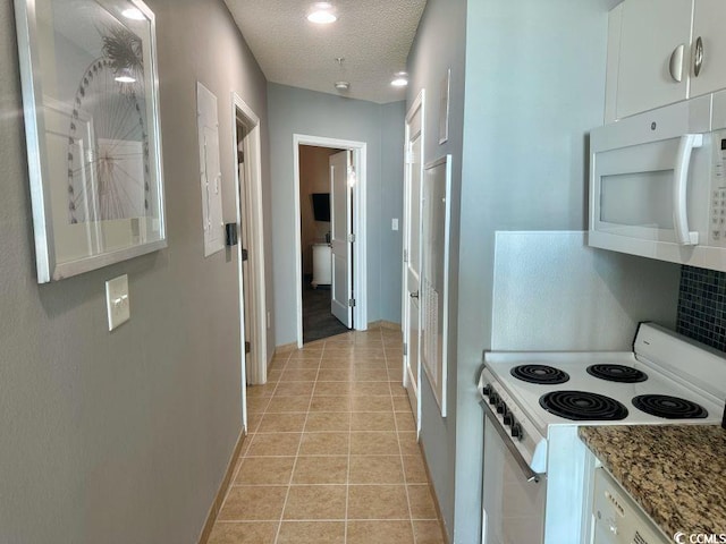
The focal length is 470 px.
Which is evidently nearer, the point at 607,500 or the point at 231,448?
the point at 607,500

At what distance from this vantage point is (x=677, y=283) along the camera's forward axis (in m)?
1.81

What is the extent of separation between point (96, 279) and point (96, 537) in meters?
0.62

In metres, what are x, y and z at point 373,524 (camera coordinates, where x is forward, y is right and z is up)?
(2.21, 0.05, -1.19)

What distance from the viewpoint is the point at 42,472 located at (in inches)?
35.9

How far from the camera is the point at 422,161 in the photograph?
8.95 ft

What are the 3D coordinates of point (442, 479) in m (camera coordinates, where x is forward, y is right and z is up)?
(2.14, 0.37, -0.95)

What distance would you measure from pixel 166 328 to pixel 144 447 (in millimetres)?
401

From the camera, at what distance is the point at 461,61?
5.73ft

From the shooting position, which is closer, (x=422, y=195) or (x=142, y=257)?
(x=142, y=257)

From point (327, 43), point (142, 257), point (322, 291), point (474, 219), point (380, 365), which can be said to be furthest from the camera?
point (322, 291)

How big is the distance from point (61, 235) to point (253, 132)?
285 centimetres

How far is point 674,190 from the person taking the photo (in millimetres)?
1182

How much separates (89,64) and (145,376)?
2.95ft

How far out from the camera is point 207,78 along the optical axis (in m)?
2.24

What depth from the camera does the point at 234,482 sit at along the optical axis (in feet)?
8.33

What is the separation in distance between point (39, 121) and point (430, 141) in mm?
1913

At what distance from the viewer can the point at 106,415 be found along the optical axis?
1.19m

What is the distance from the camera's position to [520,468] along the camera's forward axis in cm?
141

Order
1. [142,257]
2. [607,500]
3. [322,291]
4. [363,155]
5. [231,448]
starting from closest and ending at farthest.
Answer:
1. [607,500]
2. [142,257]
3. [231,448]
4. [363,155]
5. [322,291]

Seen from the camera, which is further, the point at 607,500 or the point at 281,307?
the point at 281,307

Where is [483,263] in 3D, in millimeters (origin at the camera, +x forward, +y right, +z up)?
(1766, 456, 32)

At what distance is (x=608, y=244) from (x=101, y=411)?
161 centimetres
